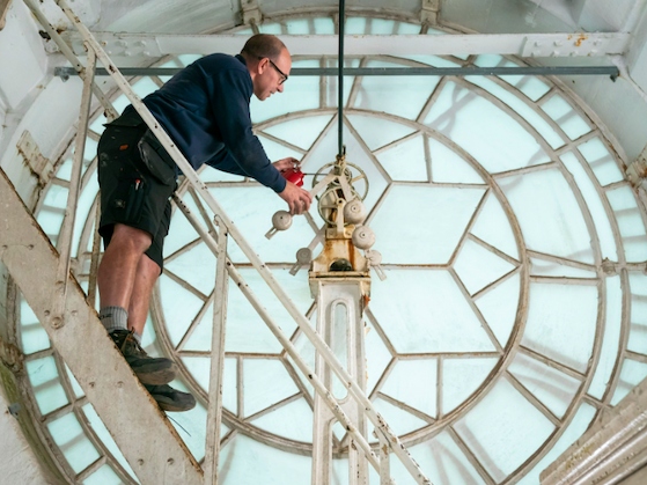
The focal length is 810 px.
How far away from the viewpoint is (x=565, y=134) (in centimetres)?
595

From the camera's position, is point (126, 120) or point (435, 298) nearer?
point (126, 120)

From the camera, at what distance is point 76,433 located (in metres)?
5.26

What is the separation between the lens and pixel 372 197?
5.81 meters

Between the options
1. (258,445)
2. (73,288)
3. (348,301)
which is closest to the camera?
(73,288)

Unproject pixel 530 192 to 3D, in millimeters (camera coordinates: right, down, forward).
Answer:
(1485, -357, 5803)

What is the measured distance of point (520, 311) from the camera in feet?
18.1

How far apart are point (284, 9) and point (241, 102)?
10.6 feet

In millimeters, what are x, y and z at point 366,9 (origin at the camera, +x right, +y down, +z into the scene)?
(336, -1825, 6377)

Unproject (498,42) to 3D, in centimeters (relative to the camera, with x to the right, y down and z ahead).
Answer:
(119, -136, 552)

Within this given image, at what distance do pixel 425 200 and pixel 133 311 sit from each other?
118 inches

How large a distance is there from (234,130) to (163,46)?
2.44 meters

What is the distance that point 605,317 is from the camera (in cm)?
546

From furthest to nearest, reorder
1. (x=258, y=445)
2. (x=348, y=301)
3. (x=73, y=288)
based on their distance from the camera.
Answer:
1. (x=258, y=445)
2. (x=348, y=301)
3. (x=73, y=288)

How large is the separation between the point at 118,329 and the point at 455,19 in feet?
14.2

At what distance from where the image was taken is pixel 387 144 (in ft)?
19.5

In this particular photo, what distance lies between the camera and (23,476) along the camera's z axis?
15.0ft

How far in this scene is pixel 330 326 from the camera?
4.45 metres

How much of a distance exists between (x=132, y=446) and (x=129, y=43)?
3.51m

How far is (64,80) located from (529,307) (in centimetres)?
352

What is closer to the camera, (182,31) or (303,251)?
(303,251)

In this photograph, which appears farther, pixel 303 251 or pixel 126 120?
pixel 303 251

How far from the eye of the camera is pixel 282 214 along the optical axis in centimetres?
445
